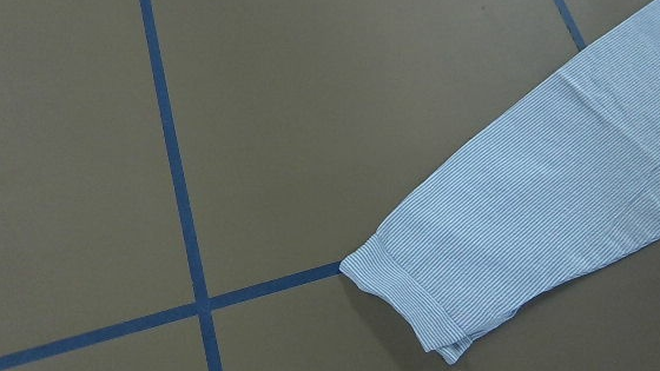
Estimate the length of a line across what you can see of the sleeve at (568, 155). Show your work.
Real size: about 16.5 cm
Edge pixels: (526, 95), (634, 250)
Apparent size = sqrt((634 - 526)^2 + (250 - 95)^2) = 189 px
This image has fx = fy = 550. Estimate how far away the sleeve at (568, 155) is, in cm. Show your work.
Distance = focal length * real size / apparent size = 550 * 16.5 / 189 = 48.0 cm
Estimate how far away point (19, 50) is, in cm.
49.8
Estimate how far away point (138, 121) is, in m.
0.481
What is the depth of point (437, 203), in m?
0.471
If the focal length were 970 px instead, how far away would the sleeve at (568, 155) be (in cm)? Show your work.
Distance = focal length * real size / apparent size = 970 * 16.5 / 189 = 84.7 cm
